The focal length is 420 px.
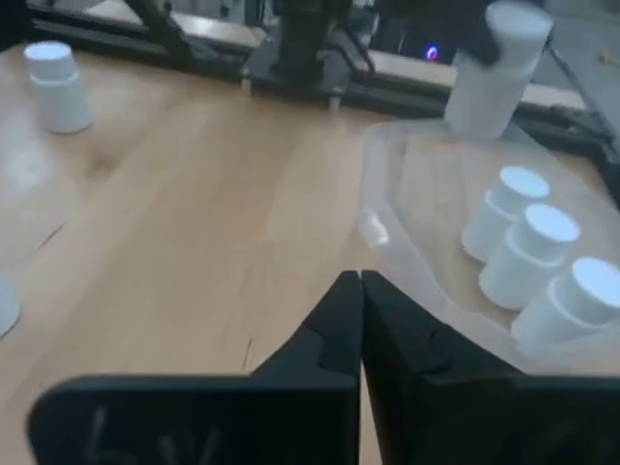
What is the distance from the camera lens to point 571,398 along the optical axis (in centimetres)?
3.4

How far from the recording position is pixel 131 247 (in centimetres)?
30.3

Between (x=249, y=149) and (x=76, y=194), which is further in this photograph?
(x=249, y=149)

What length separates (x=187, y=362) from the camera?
0.811ft

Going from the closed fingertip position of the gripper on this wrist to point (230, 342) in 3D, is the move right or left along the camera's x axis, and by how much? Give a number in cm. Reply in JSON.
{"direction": "left", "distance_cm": 6.1}

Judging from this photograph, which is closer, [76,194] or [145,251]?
[145,251]

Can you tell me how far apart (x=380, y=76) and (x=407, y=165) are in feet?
0.503

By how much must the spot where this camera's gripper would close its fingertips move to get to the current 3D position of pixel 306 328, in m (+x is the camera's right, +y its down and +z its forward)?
(-0.013, -0.001, -0.035)

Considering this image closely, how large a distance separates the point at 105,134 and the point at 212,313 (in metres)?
0.230

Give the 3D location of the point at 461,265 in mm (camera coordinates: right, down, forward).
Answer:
(121, 26, 331)

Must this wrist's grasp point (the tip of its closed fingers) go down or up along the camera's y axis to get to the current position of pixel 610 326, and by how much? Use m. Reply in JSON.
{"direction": "down", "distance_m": 0.035}

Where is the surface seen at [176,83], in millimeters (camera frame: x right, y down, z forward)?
(-154, -172, 484)

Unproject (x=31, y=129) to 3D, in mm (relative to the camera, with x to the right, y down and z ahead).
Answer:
(-258, -95, 389)

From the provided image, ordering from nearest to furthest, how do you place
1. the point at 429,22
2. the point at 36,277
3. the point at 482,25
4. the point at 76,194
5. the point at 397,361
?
the point at 397,361 < the point at 482,25 < the point at 429,22 < the point at 36,277 < the point at 76,194

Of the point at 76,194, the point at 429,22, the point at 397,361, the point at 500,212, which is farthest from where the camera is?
the point at 76,194

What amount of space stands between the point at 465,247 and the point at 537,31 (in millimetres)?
176

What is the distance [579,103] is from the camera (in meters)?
0.563

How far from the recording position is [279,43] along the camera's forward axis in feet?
1.591

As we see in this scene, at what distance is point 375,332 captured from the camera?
8.3cm

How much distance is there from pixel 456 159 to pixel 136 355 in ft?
1.163

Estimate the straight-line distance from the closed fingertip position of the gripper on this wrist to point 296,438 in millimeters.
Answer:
75

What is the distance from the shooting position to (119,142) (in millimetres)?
391

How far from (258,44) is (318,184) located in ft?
0.976

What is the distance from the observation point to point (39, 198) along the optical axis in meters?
0.327

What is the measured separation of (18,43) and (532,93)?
665 mm

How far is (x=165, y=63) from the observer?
1.643 feet

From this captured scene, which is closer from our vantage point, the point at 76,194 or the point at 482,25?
the point at 482,25
